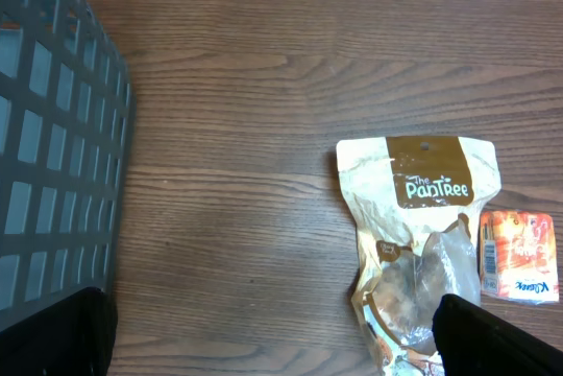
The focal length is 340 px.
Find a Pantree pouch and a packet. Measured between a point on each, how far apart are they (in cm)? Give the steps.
Pantree pouch: pixel (419, 182), depth ≈ 28.1 cm
Packet: pixel (518, 254), depth ≈ 29.0 cm
Offset across the image ≈ 11.0 cm
Depth offset = 29.0 - 28.1 = 0.9 cm
Straight-line distance = √(offset across the image² + depth offset²) = √(11.0² + 0.9²) = 11.0 cm
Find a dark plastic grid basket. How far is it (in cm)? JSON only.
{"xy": [37, 99], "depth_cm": 17.5}
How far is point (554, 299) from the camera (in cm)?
28.4
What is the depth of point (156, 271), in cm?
32.4
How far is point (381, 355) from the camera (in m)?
0.27
